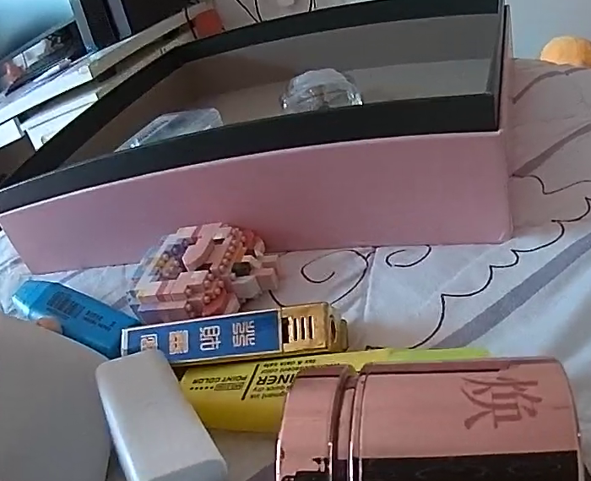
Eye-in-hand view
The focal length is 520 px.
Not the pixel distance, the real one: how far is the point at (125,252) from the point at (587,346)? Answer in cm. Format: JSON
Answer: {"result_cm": 21.7}
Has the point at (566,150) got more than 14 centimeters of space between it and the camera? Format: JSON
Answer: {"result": true}
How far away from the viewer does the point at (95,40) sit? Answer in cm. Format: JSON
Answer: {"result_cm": 124.0}
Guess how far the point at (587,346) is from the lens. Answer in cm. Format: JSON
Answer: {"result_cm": 13.2}
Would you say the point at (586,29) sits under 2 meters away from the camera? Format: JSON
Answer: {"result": true}
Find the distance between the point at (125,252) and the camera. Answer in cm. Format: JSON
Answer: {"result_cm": 26.1}
